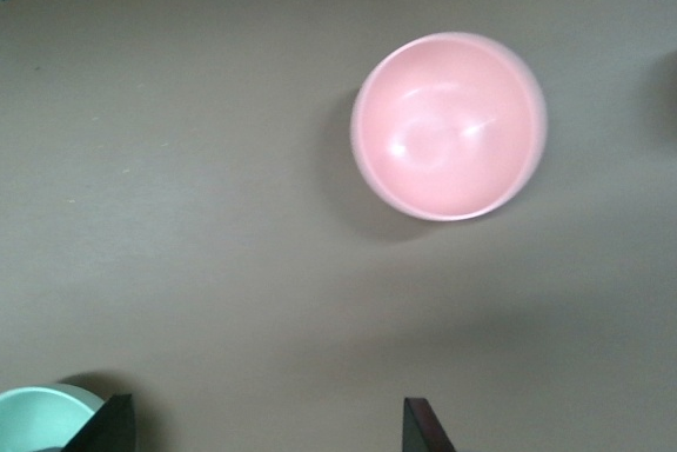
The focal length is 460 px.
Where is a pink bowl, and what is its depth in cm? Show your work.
Location: (448, 125)
Edges: (448, 33), (448, 219)
Size in pixels = 219 - 33 = 186 px
Physical size ~ 13.7 cm
Depth = focal length * physical size / size in pixels = 460 * 13.7 / 186 = 33.9 cm
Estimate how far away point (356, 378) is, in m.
0.397
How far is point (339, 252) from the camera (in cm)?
39.5
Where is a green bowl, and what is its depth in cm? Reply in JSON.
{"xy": [25, 423], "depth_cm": 39.5}
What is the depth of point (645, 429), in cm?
38.3
